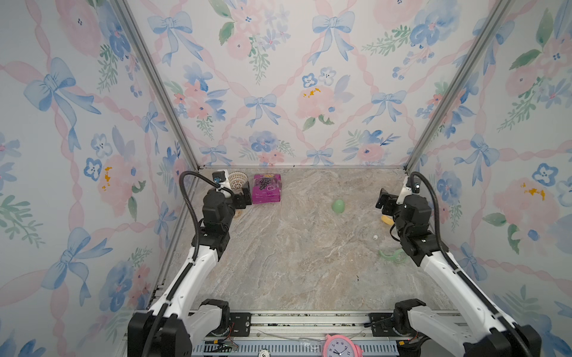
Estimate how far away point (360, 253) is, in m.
0.930
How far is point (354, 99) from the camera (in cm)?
98.0
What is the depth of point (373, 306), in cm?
80.0
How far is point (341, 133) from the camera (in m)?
1.114
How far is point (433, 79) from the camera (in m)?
0.905
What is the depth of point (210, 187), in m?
1.142
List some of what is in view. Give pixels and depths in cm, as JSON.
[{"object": "purple snack box", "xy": [267, 188], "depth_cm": 105.7}, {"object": "green bottle cap", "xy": [338, 206], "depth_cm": 104.4}]
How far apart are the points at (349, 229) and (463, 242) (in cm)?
43.8
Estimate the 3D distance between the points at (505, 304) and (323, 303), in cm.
57.0
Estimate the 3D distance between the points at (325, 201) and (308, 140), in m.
0.327
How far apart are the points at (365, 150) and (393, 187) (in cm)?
24.4
